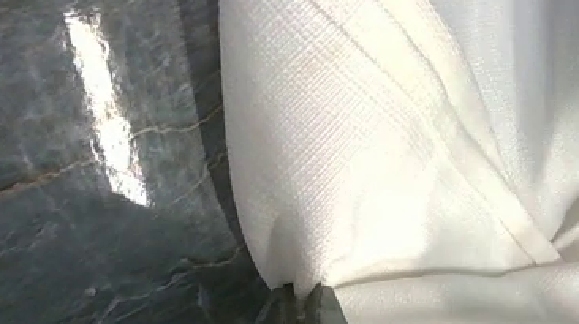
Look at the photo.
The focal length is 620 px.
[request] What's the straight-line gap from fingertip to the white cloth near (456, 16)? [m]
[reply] about 0.082 m
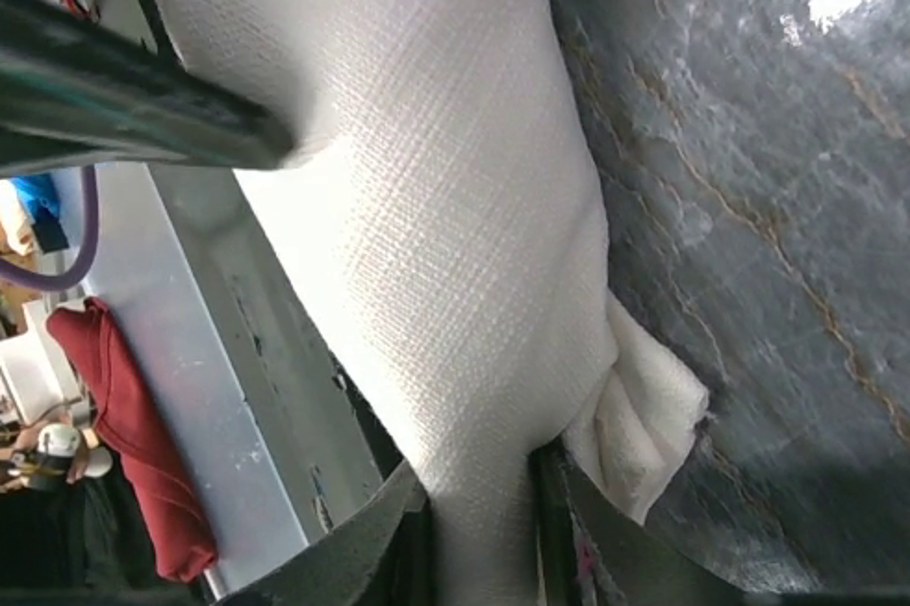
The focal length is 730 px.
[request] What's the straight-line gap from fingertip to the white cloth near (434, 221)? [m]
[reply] about 0.062 m
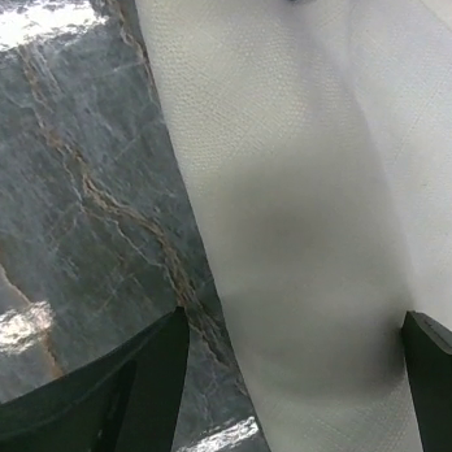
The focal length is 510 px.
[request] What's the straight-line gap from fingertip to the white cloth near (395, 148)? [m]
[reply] about 0.068 m
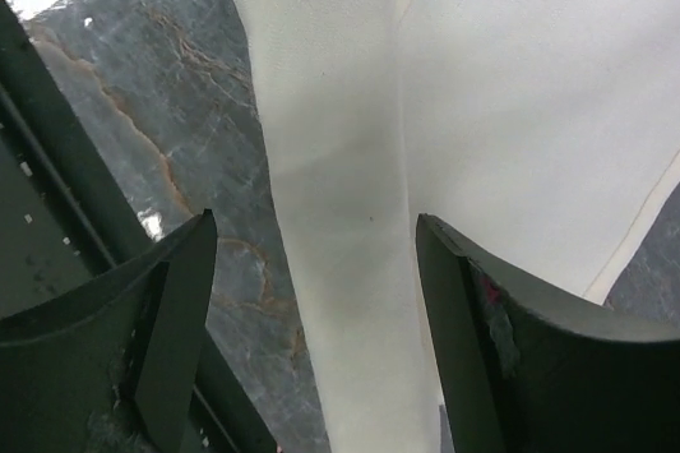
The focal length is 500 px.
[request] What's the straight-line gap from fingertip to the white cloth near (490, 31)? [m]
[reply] about 0.110 m
